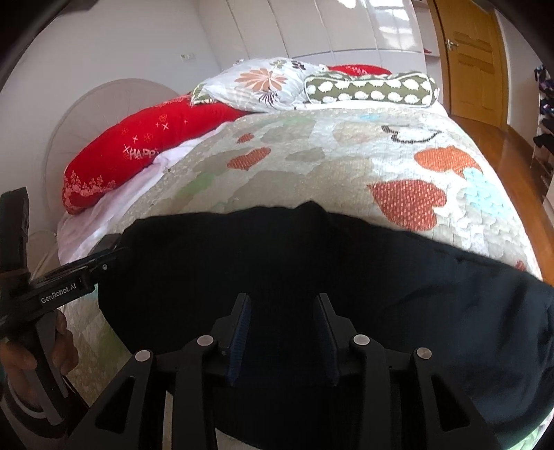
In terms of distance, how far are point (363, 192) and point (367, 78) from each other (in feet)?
1.73

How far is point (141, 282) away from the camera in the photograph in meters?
0.20

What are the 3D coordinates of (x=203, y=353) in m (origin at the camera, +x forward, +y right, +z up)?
(0.068, -0.028, -0.040)

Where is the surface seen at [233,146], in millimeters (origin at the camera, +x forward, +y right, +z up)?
(468, -107, 236)

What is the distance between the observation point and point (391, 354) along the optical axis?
0.07m

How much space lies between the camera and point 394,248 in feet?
0.50

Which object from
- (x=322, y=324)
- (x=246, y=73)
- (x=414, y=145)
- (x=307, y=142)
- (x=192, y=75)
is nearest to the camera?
(x=322, y=324)

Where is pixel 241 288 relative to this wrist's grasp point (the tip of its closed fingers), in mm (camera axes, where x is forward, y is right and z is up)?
(39, -31, 2)

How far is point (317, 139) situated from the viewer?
369 mm

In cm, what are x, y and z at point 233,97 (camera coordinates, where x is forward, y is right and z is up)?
(59.8, -15.2, 50.7)

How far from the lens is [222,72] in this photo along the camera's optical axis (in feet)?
2.07

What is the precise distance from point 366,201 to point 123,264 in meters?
0.26

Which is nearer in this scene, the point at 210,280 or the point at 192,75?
the point at 210,280

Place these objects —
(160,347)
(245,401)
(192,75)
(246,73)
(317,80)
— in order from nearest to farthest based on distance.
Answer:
(245,401) → (160,347) → (317,80) → (246,73) → (192,75)

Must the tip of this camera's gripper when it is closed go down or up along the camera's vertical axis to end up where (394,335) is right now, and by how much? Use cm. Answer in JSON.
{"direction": "down", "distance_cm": 2.4}

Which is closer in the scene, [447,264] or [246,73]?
[447,264]

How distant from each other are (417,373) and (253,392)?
0.10 metres

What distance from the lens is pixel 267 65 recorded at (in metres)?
0.61

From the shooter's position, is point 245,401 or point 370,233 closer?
point 245,401

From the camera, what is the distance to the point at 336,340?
0.256ft

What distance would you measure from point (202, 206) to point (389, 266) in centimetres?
27.6

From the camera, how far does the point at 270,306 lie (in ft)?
0.50

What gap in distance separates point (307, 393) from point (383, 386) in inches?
3.04

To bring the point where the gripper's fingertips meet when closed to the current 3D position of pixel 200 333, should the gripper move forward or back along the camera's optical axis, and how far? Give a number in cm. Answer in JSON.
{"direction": "forward", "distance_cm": 2.3}

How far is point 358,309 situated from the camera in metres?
0.14

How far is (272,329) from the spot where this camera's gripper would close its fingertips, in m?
0.03

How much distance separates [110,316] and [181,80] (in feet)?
7.26
